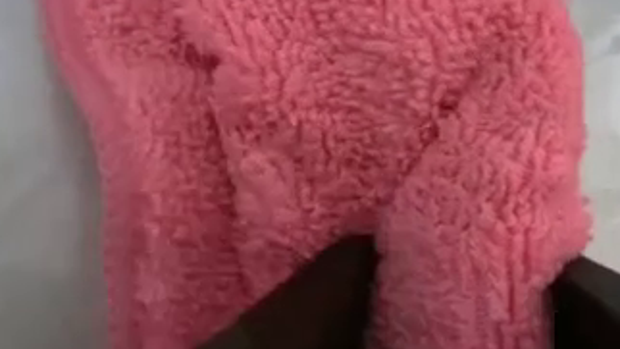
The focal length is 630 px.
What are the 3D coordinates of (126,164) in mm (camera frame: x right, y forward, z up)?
(-30, 107, 2)

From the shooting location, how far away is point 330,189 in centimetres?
9.9

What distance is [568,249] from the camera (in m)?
0.087

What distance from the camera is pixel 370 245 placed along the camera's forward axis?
0.100 meters

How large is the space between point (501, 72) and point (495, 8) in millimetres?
11

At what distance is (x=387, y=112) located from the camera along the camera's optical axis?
0.098 m

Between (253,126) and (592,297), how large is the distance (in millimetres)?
57

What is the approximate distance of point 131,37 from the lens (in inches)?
4.40

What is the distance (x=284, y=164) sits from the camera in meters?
0.101

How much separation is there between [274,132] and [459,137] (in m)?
0.029

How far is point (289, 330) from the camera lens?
73 mm

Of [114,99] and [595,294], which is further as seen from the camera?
[114,99]

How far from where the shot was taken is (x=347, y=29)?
0.100 m

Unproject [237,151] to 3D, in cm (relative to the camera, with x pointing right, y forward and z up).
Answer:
(-1.1, 10.3, 0.4)

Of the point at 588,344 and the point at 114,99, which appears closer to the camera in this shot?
the point at 588,344

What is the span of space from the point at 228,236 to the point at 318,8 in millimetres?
40

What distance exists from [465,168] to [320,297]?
0.028 meters

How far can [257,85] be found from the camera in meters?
0.101

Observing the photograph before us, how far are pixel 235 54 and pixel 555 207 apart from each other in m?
0.055

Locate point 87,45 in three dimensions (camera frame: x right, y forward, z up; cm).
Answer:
(-3.7, 11.1, 2.2)
